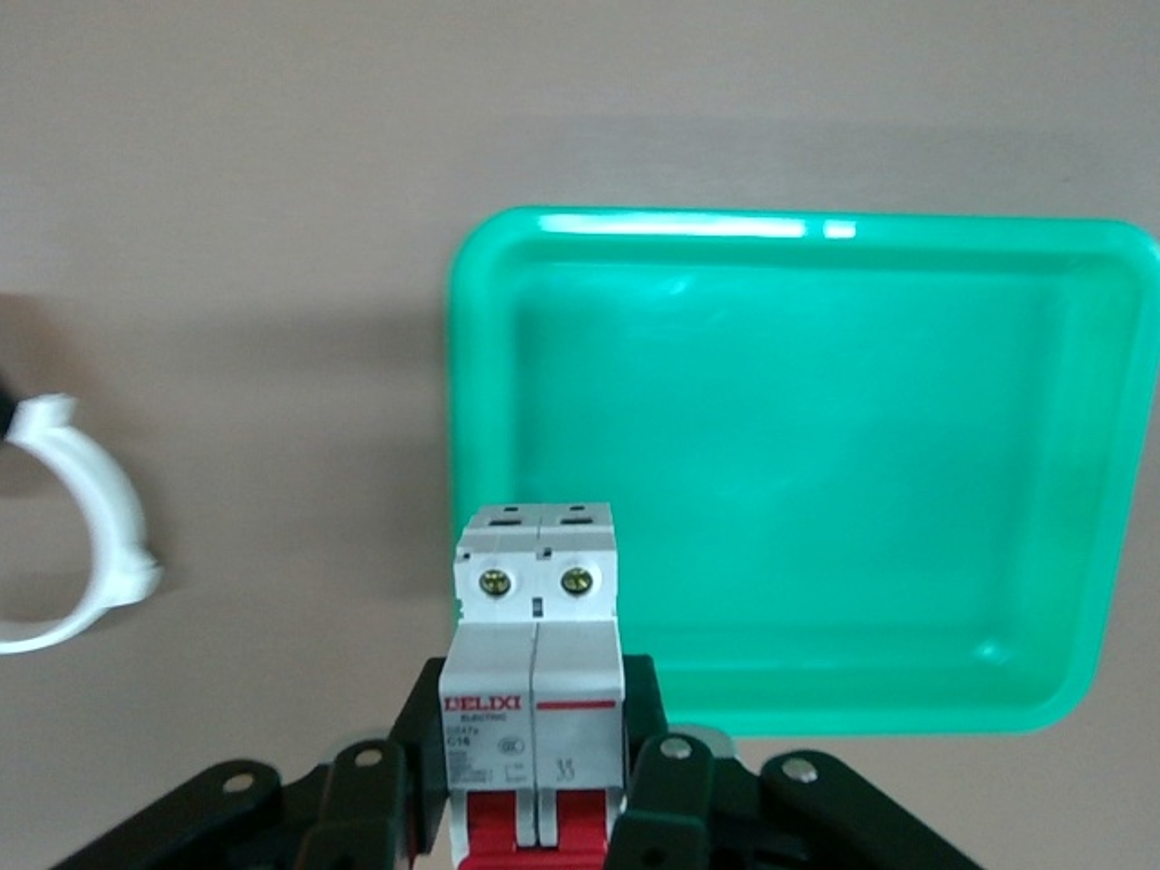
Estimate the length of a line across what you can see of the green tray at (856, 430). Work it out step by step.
Actual span ≈ 26.2 cm
Edge pixels: (795, 732), (807, 214)
Span in pixels = sqrt((807 - 795)^2 + (732 - 214)^2) = 518 px
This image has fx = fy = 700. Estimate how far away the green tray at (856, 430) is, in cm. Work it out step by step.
Distance = focal length * actual span / span in pixels = 700 * 26.2 / 518 = 35.4 cm
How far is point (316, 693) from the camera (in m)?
0.39
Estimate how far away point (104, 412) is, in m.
0.35
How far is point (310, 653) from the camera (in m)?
0.38
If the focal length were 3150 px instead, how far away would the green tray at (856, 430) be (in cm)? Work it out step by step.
Distance = focal length * actual span / span in pixels = 3150 * 26.2 / 518 = 159.3 cm
